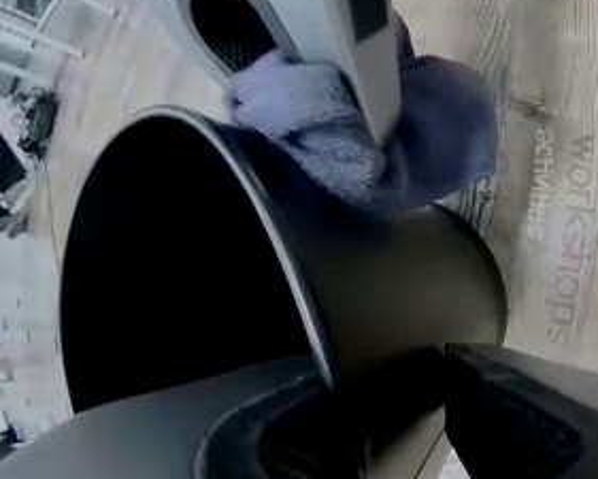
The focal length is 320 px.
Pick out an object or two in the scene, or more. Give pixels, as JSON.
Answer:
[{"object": "cloth", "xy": [441, 130]}]

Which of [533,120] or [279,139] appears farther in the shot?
[533,120]

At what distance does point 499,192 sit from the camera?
251 mm

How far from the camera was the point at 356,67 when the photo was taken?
0.279 ft

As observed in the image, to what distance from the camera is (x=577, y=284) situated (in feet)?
0.673

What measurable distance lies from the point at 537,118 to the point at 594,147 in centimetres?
6.1

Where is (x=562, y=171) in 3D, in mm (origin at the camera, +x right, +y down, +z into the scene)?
(226, -55, 211)

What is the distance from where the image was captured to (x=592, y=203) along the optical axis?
0.638 ft

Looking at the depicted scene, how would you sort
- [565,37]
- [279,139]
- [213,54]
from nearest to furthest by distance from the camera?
[279,139] < [213,54] < [565,37]

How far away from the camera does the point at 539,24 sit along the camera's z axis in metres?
0.214

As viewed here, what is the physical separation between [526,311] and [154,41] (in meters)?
0.992

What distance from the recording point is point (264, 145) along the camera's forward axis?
0.099 metres

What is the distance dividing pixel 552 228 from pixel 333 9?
0.263 metres

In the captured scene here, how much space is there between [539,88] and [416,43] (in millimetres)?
154

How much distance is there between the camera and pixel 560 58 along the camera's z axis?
0.667 feet

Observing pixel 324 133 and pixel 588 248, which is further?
pixel 588 248

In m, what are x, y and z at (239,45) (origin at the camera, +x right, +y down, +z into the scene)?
(-0.029, -0.078, 0.124)

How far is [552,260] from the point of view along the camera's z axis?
0.220 metres
